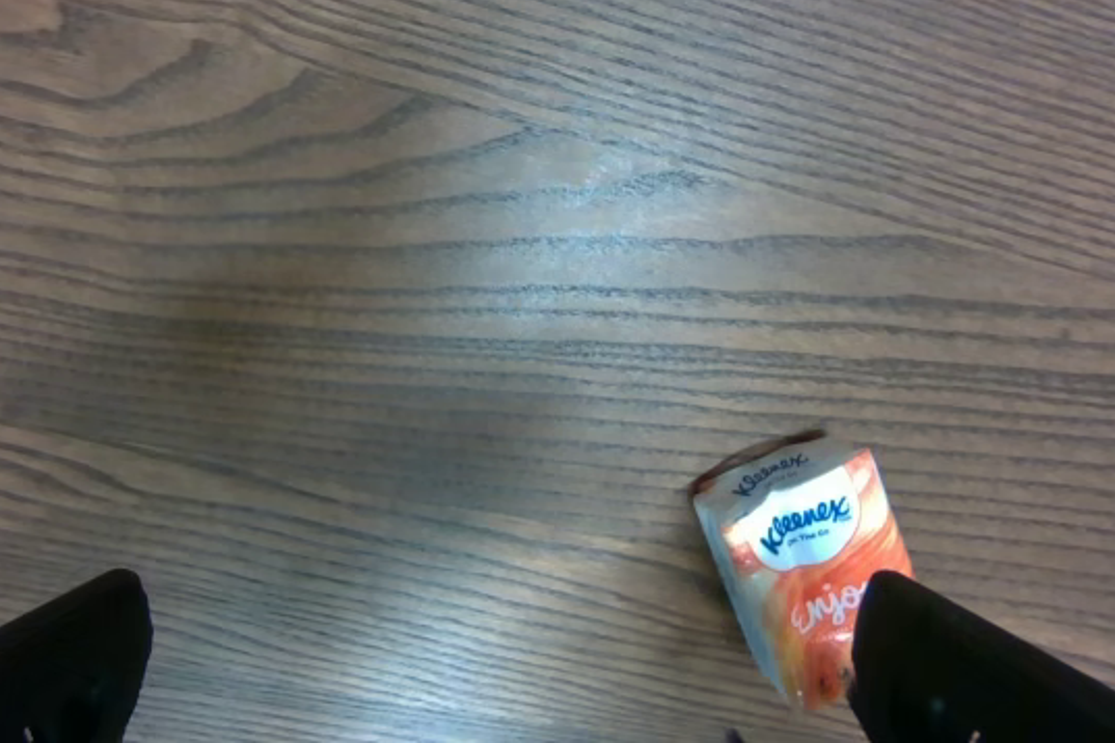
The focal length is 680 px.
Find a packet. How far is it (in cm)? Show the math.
Position in the image: (790, 503)
Endpoints: (732, 599), (898, 532)
Size in the image = sqrt((898 - 732)^2 + (599 - 532)^2) = 179 px
Physical size: about 5.4 cm
Depth = focal length * physical size / size in the image = 680 * 5.4 / 179 = 20.5 cm
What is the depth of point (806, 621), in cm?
20.2
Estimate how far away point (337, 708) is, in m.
0.227
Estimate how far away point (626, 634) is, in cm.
23.1
